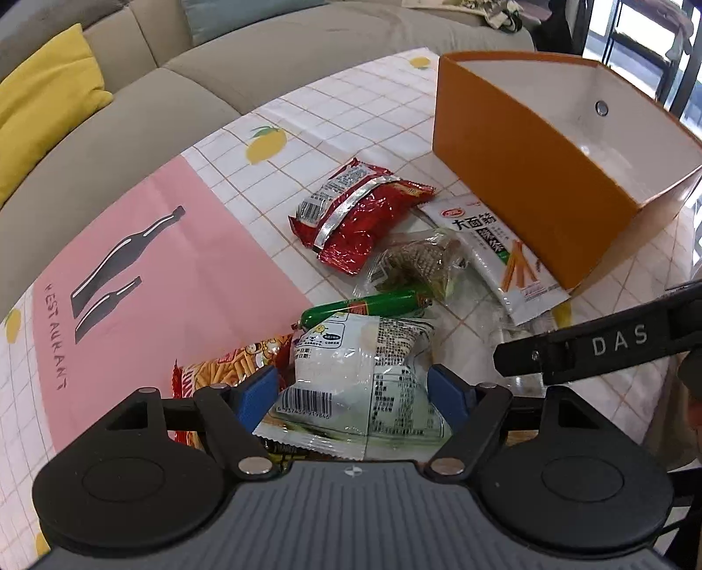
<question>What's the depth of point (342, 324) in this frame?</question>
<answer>I'd estimate 16.6 centimeters.</answer>
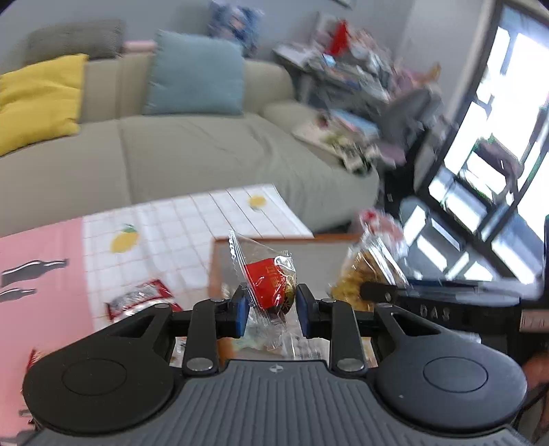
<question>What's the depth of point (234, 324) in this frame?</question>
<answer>I'd estimate 9.4 centimeters.</answer>
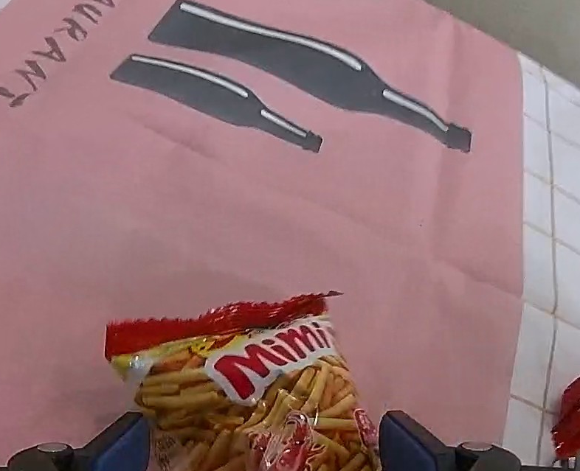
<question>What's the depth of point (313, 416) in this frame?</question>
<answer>I'd estimate 14.8 centimeters.</answer>
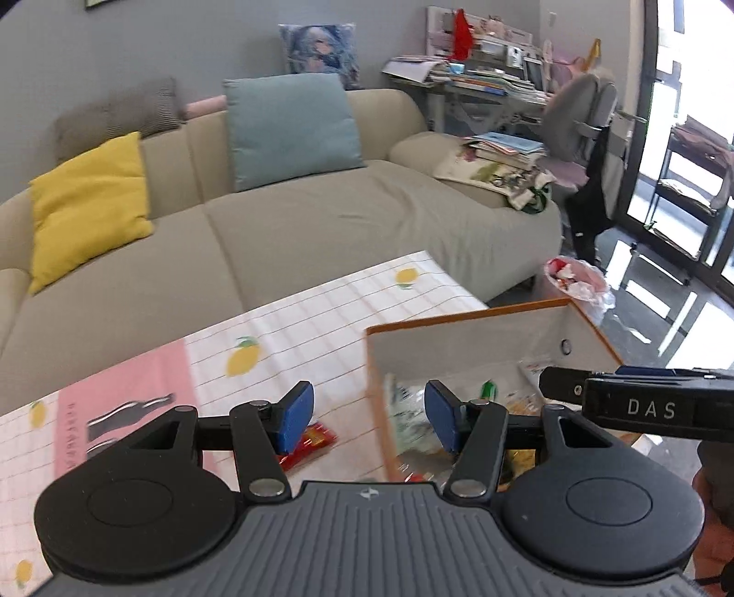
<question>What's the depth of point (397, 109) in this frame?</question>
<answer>I'd estimate 123.8 centimeters.</answer>
